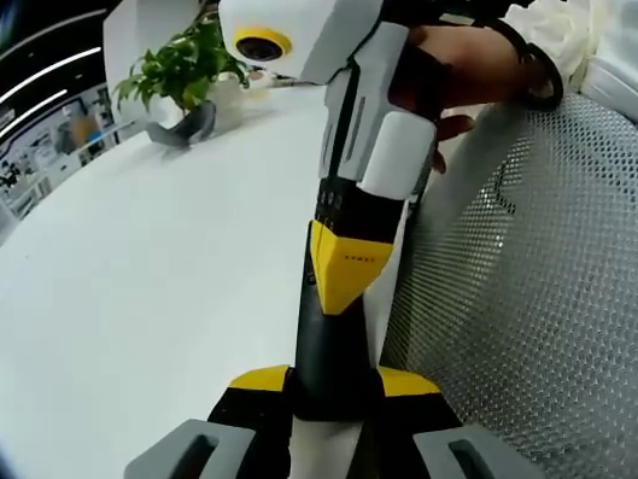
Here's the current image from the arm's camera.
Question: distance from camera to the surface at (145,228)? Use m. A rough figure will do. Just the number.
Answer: 0.25

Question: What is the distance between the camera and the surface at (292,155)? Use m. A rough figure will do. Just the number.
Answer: 0.37

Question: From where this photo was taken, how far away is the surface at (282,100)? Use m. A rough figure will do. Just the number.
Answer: 0.83

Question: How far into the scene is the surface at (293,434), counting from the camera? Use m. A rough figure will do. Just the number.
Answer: 0.10

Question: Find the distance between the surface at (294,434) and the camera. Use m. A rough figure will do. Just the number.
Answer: 0.10

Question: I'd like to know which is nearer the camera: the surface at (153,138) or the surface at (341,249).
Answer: surface at (341,249)

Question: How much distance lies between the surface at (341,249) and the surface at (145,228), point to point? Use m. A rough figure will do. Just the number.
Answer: 0.26

